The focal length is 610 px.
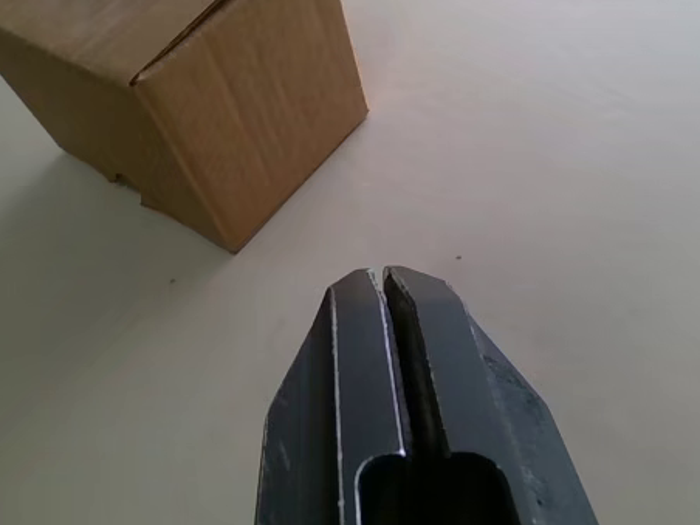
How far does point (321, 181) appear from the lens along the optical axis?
0.581 ft

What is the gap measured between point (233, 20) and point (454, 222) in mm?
74

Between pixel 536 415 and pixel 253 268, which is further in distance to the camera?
pixel 253 268

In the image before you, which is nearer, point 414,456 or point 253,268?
point 414,456

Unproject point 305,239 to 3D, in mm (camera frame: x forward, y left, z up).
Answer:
(166, 12, 6)

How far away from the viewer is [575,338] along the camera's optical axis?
130 mm

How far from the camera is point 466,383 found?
65mm

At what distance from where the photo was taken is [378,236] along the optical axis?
0.161m

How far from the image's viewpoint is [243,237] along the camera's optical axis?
6.60 inches

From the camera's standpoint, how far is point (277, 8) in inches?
5.80

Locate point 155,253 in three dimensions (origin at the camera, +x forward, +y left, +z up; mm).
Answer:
(173, 56, 2)

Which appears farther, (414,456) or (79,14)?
(79,14)

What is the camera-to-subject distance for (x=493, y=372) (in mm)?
68

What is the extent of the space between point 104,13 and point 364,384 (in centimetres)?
12.6

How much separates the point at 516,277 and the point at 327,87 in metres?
0.076

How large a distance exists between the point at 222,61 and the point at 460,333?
0.323 feet

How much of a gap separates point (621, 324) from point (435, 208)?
0.055 metres

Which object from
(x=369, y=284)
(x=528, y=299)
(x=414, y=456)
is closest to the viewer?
(x=414, y=456)

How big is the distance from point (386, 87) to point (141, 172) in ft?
0.269

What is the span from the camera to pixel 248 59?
0.479ft

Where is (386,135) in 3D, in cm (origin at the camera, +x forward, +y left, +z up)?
(18.3, -1.1, 3.8)

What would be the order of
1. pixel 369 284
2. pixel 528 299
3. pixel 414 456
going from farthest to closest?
pixel 528 299 → pixel 369 284 → pixel 414 456

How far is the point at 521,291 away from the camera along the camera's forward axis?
140 millimetres
